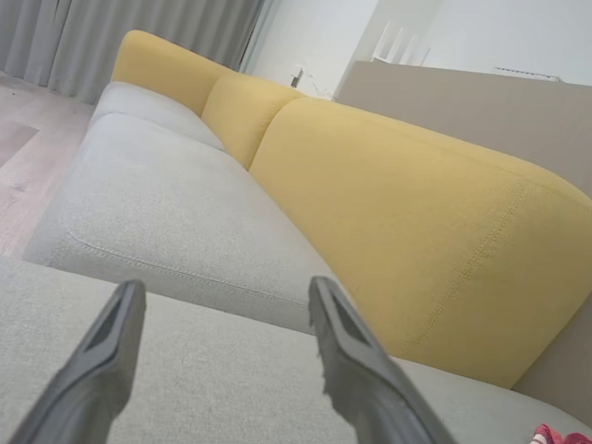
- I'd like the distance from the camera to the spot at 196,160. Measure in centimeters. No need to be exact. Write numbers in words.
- one hundred sixteen centimetres
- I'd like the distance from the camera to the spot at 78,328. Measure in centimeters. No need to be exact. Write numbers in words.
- thirty centimetres
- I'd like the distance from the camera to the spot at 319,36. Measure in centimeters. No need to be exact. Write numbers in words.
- two hundred twenty-seven centimetres
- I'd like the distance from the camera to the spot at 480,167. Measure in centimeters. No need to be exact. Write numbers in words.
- seventy-seven centimetres
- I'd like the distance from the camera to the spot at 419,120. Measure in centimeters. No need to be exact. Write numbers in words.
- one hundred forty-two centimetres
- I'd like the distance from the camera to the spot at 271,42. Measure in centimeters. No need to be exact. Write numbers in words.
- two hundred ninety-seven centimetres
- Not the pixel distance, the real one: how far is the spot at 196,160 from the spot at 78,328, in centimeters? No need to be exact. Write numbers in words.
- ninety centimetres
